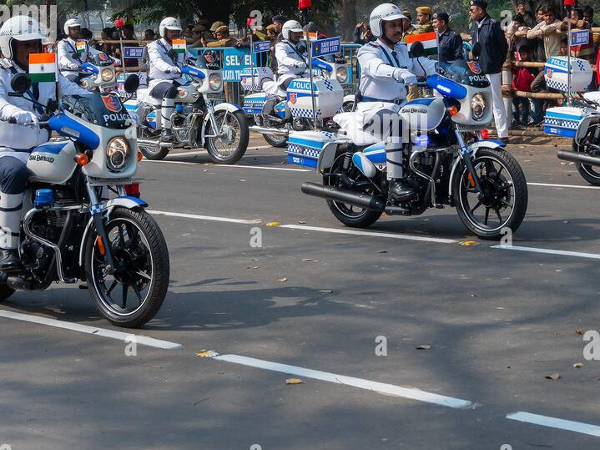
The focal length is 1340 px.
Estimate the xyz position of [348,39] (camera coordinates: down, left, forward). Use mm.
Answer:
(-8991, -2341, 64909)

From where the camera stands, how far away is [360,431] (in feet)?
20.3

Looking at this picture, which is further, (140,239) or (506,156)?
(506,156)

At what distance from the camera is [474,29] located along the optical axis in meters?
19.6

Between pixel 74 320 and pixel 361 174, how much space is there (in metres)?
3.98

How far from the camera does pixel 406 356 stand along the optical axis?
7507 millimetres

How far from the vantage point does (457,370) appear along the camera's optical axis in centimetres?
718

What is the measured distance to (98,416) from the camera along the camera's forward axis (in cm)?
663

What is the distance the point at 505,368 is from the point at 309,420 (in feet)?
4.32

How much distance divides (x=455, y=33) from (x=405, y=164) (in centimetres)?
799

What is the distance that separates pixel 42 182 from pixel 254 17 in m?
15.4

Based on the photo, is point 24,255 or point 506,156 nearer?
point 24,255

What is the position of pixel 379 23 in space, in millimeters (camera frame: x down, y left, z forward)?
(-1762, -693, 11697)

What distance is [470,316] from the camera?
842cm

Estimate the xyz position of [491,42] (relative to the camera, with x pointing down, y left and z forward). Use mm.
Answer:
(-2663, -2796, 19474)

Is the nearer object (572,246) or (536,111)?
(572,246)

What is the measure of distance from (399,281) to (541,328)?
175cm

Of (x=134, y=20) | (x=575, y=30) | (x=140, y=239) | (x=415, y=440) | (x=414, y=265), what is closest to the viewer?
(x=415, y=440)

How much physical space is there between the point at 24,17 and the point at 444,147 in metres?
3.99

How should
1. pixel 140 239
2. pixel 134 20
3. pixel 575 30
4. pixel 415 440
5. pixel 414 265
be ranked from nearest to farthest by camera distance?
pixel 415 440
pixel 140 239
pixel 414 265
pixel 575 30
pixel 134 20

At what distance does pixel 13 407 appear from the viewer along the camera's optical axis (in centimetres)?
688

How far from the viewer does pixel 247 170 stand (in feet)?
57.6

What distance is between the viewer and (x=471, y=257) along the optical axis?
10.4 m
